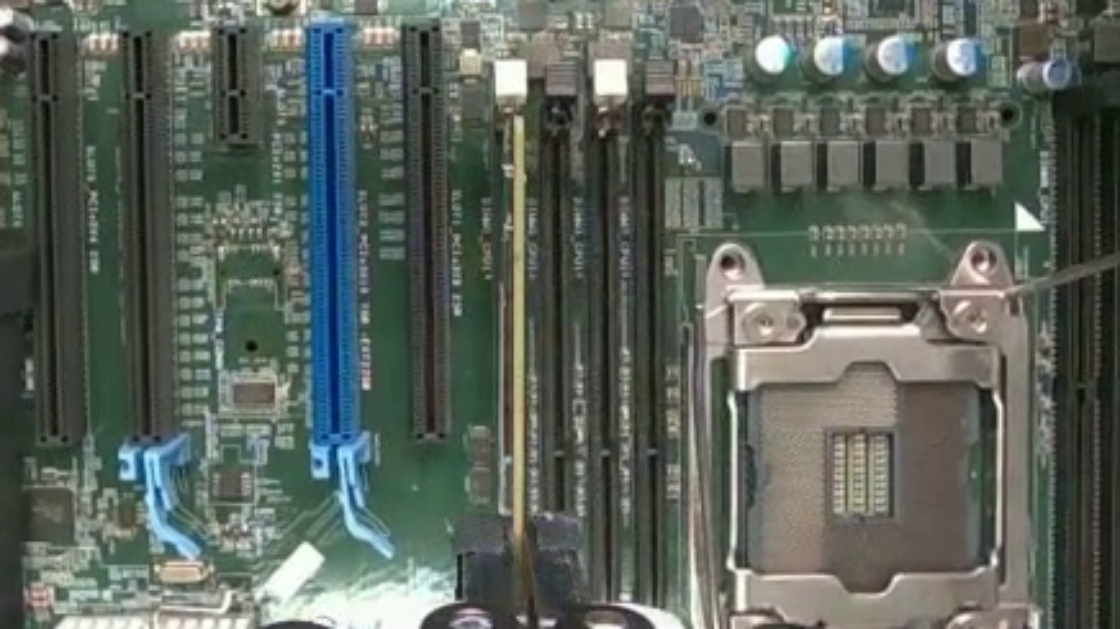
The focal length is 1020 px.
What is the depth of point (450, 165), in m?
0.22
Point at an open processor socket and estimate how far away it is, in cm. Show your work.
Location: (869, 465)
Edges: (710, 467), (1028, 467)
Size in the image = 1028 - 710 = 318 px
True size ≈ 7.1 cm
Depth = focal length · true size / size in the image = 1020 · 7.1 / 318 = 22.8 cm
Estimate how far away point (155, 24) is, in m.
0.22
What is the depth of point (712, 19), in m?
0.22
